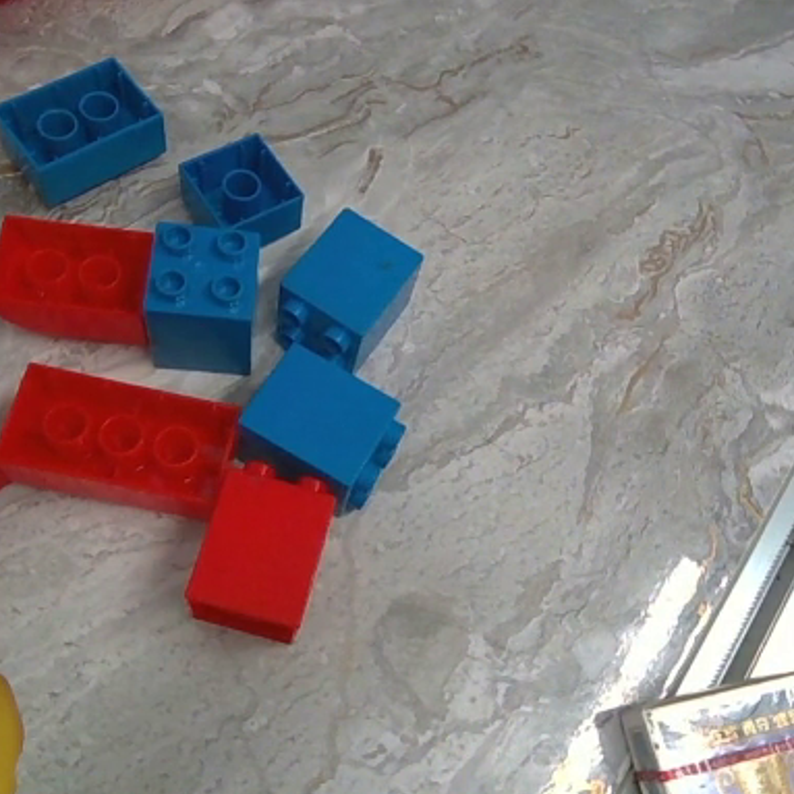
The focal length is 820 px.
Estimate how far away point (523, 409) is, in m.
0.289
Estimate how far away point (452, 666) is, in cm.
25.0
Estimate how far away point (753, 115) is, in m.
0.374
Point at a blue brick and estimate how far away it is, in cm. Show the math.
Position in the image: (83, 129)
Edge pixels: (13, 161), (146, 98)
Apparent size = sqrt((146 - 13)^2 + (161 - 98)^2) = 147 px
True size ≈ 5.0 cm
Distance from the camera = focal length * true size / apparent size = 820 * 5.0 / 147 = 27.9 cm
